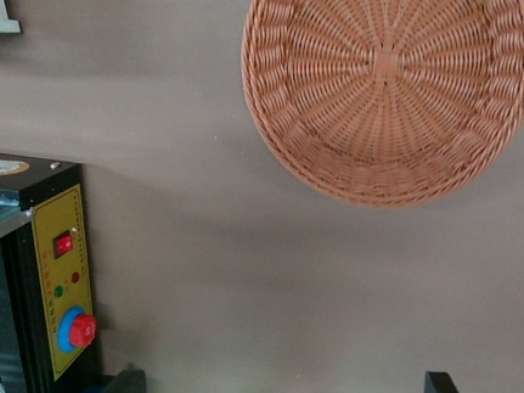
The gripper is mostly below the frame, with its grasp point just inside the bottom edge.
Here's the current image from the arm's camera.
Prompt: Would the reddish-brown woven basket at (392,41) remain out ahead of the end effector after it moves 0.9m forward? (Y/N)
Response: N

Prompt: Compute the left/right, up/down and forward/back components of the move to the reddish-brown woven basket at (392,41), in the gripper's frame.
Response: right 8.6cm, up 19.0cm, forward 36.8cm

